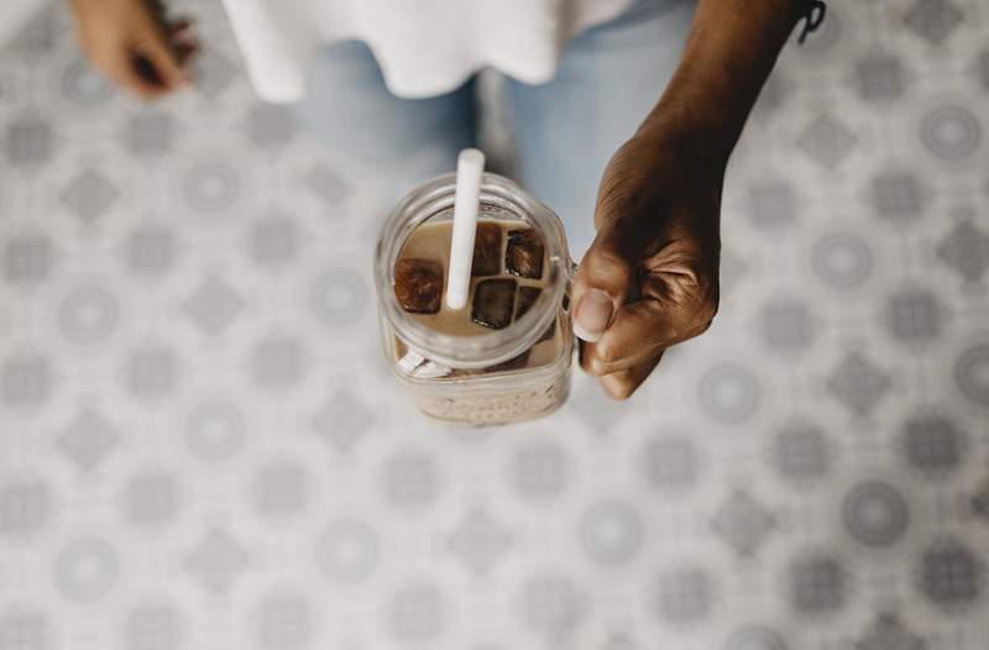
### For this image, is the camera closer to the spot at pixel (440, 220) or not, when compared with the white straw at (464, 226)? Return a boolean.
False

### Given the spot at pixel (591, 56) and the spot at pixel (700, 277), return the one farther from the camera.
The spot at pixel (591, 56) is deeper.

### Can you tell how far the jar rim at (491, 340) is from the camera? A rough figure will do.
Estimated at 0.47 m.

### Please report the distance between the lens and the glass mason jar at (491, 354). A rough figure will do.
It's 0.48 m away.

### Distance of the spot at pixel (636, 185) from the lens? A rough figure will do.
I'd say 0.52 m.

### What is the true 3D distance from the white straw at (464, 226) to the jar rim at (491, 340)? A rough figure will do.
Just about 0.05 m.

